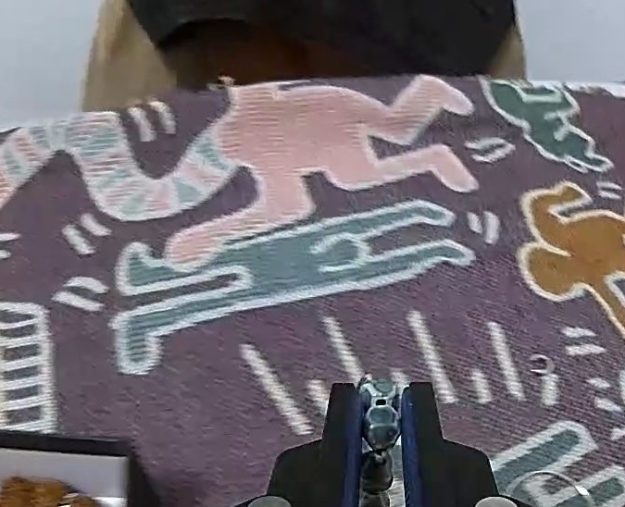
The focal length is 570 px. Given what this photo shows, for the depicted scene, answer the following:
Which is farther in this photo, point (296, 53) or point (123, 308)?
point (296, 53)

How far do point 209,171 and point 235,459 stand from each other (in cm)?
22.1

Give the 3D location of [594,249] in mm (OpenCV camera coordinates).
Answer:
(200, -3, 370)

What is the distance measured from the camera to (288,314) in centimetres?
31.7

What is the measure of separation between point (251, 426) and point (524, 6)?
4.263ft

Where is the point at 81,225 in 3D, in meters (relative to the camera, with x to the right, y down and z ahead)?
(-0.156, -0.019, 0.360)

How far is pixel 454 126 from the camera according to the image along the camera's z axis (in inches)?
17.97

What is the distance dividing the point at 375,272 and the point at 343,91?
0.547 feet

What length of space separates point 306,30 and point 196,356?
43.6 cm

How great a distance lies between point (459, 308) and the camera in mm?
325

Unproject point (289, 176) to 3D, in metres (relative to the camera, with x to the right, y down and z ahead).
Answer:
(-0.017, -0.055, 0.408)

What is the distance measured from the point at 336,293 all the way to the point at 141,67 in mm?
367

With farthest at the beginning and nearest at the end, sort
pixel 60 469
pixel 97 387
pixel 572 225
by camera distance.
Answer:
pixel 572 225 → pixel 97 387 → pixel 60 469

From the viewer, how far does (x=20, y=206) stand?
367 mm

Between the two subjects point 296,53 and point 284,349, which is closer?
point 284,349

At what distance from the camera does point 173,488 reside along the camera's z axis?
239mm

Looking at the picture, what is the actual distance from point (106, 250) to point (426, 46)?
41.4cm

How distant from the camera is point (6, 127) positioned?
5.146 feet

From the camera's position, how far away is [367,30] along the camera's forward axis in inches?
23.31

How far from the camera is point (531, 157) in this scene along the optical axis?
446mm

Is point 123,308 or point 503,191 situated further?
point 503,191

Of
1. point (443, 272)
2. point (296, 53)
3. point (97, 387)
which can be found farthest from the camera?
point (296, 53)

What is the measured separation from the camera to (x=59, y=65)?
151.4 cm
